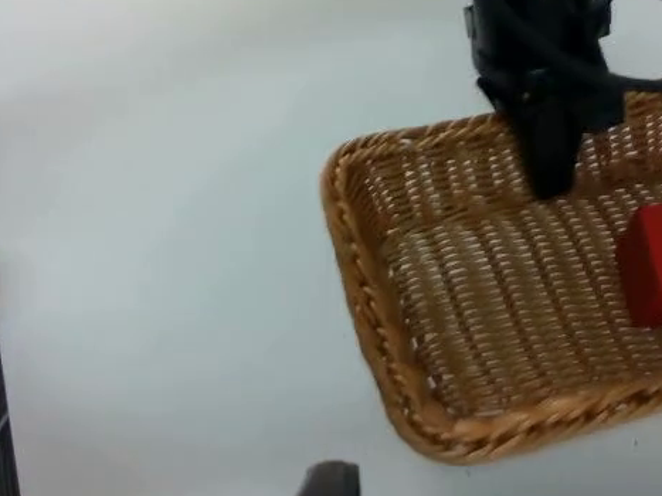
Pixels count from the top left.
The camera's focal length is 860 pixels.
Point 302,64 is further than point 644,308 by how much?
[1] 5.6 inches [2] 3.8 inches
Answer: 1
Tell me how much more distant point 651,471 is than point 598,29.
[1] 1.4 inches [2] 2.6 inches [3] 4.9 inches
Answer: 2
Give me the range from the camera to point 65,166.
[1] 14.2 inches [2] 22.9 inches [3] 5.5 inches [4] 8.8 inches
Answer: 2
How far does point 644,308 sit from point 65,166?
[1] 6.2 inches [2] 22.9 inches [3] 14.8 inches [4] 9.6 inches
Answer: 3
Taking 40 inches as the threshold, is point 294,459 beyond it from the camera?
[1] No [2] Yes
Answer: 1
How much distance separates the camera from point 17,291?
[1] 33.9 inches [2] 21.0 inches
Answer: 2
